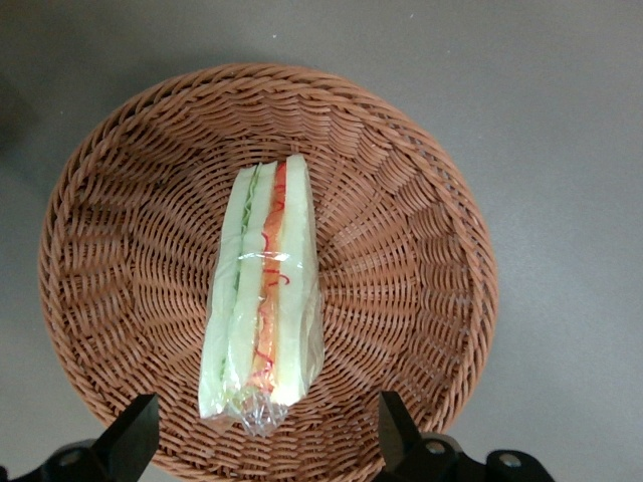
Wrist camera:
Q: Give the depth of the sandwich seen at (x=263, y=301) relative to the camera. [cm]
A: I'd say 19.2 centimeters.
Q: Give the depth of the basket seen at (x=422, y=251) relative to the camera. [cm]
A: I'd say 27.1 centimeters.
Q: Give the depth of point (x=158, y=223) relative to the camera. [cm]
A: I'd say 28.1 centimeters.
